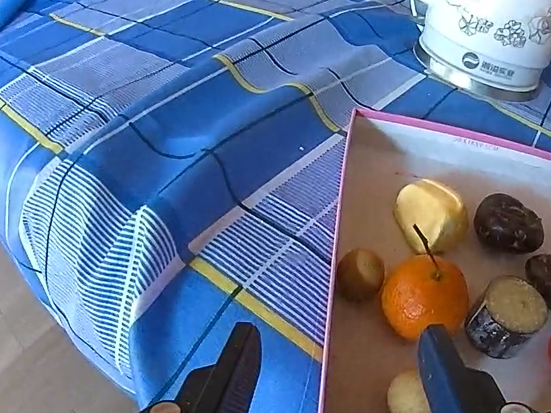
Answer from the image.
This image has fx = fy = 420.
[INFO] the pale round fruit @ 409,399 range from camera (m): 0.153
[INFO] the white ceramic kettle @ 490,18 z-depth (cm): 34.5
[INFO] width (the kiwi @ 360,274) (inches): 0.9
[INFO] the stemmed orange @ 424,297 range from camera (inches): 6.9
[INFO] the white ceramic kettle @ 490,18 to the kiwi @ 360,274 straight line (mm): 303
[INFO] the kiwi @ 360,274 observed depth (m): 0.191
